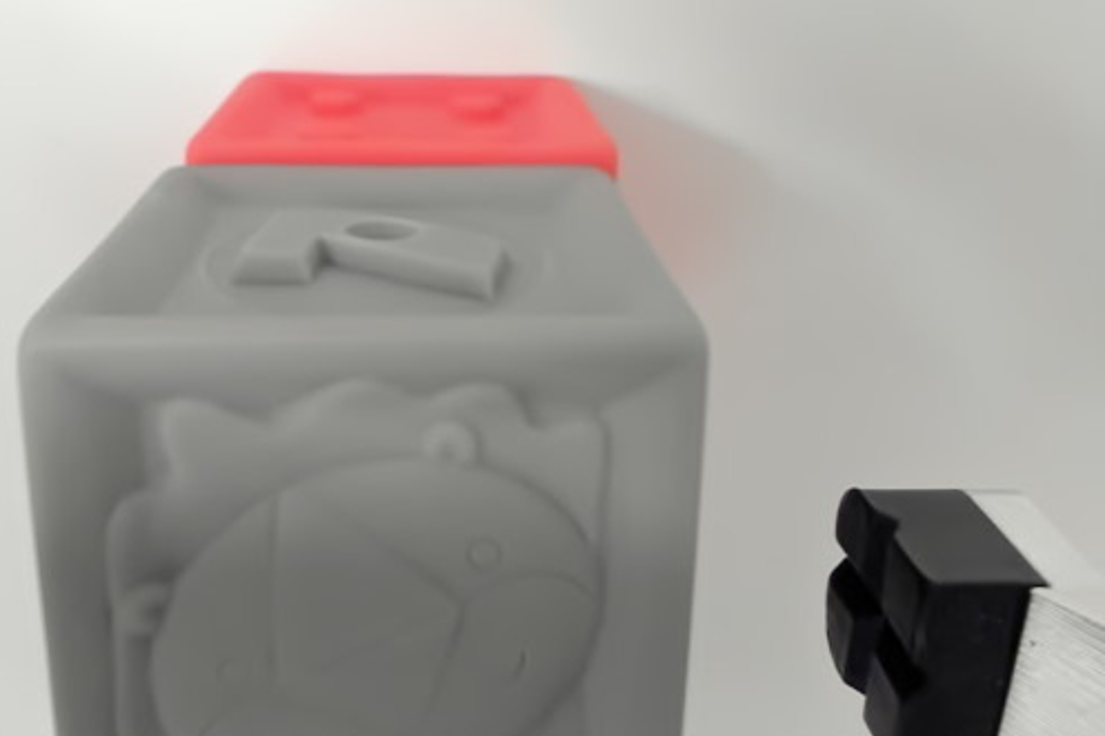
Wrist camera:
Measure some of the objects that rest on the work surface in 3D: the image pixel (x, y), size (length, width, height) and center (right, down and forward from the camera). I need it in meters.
red rubber block: [270, 116], [0.053, 0.006, 0.050], [-0.021, -0.038, 0.161] m

